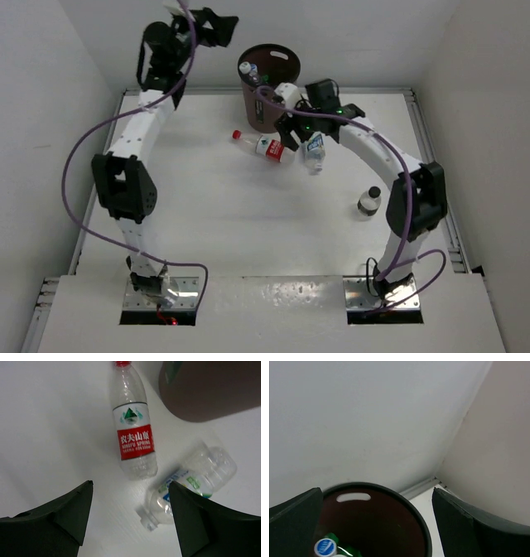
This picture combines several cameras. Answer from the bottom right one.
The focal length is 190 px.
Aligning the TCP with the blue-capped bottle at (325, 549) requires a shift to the left.
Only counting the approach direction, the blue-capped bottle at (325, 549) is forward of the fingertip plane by 0.7 centimetres.
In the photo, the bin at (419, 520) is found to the right of the gripper.
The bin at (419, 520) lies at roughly 32.1 centimetres from the camera.
